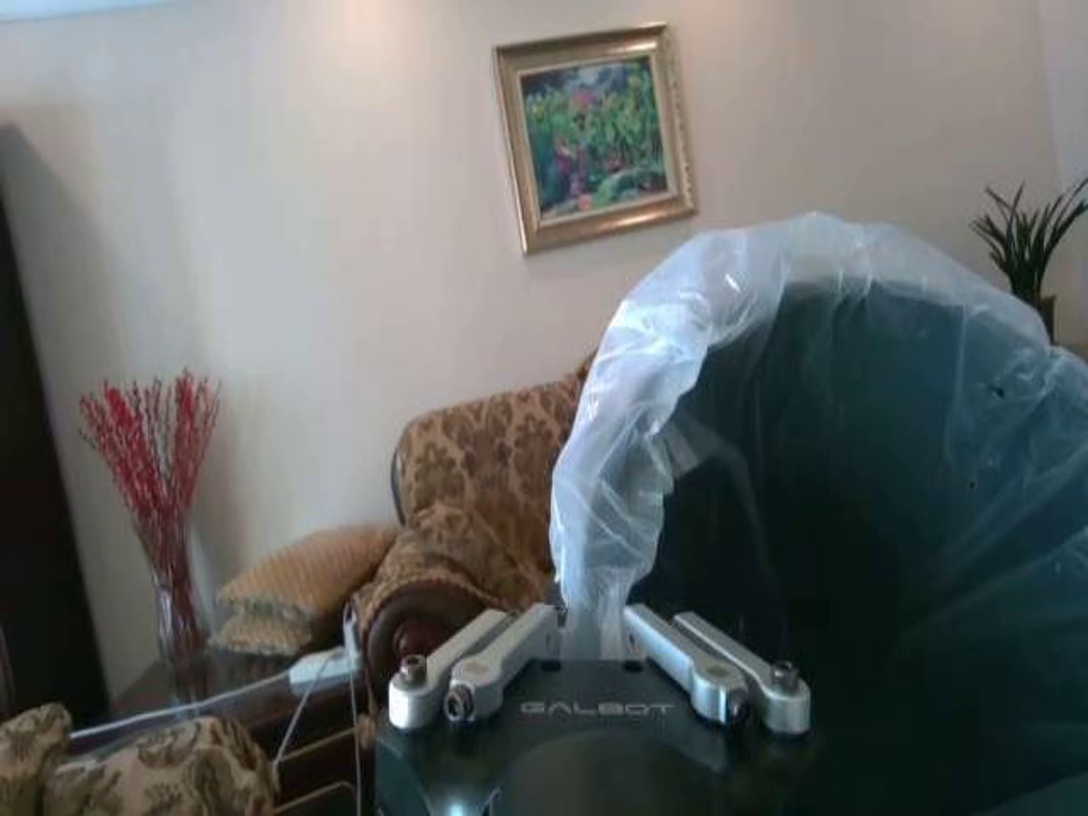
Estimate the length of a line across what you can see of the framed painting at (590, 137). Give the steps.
Physical size ≈ 80.7 cm
Endpoints: (509, 150), (682, 123)
Apparent size = √((682 - 509)² + (150 - 123)²) = 175 px
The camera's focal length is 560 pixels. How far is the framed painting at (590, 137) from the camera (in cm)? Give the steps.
Depth = focal length × physical size / apparent size = 560 × 80.7 / 175 = 258.2 cm
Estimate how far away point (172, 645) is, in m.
1.89
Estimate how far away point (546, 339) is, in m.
2.42
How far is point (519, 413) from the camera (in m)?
2.08
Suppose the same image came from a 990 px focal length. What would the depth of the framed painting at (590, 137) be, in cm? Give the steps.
Depth = focal length × physical size / apparent size = 990 × 80.7 / 175 = 456.5 cm
